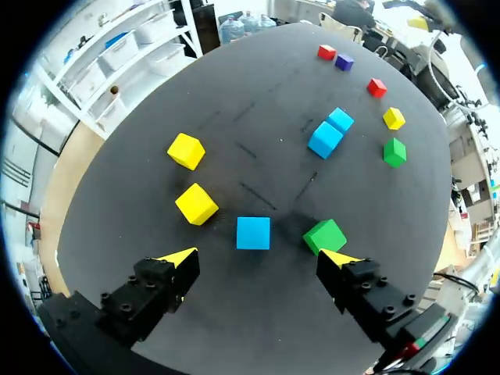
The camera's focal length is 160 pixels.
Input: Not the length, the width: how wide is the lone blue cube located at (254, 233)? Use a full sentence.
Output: Width-wise, the lone blue cube located at (254, 233) comes in at 1.2 in.
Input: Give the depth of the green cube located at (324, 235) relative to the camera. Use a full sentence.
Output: Relative to the camera, the green cube located at (324, 235) sits at a depth of 5.6 in.
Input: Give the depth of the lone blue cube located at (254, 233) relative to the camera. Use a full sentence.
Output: The camera depth at the lone blue cube located at (254, 233) is 5.7 in.
